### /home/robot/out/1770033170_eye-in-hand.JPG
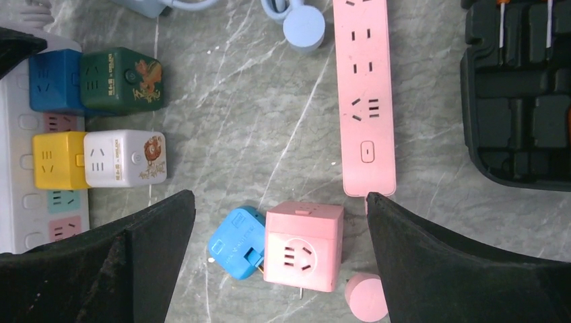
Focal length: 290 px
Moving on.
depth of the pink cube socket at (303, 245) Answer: 231 mm
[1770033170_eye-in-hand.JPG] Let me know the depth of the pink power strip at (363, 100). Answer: 246 mm
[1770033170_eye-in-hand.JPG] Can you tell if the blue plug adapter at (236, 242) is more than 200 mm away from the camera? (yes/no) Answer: yes
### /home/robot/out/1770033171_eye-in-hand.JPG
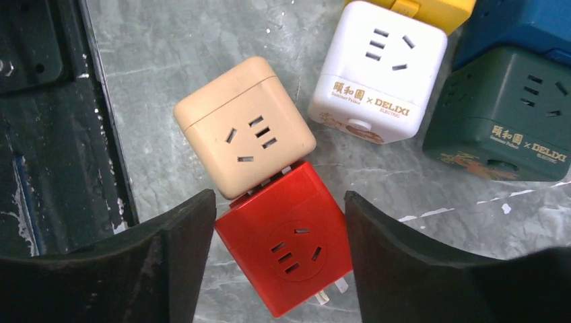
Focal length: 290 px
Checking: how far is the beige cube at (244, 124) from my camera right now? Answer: 145 mm
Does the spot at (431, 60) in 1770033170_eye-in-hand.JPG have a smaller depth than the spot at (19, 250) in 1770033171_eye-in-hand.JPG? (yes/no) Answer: no
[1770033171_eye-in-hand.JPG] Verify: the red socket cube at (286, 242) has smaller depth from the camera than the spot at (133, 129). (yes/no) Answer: yes
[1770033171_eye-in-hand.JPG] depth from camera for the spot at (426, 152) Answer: 192 mm
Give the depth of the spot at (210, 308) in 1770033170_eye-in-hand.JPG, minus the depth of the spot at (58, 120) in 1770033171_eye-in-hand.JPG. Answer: 123 mm
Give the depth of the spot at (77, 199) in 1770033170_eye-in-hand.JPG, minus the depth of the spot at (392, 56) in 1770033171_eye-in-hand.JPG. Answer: 208 mm
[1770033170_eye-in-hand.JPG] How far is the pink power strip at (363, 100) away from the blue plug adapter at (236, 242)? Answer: 183 mm
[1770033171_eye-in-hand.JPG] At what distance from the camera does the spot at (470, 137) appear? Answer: 148 mm
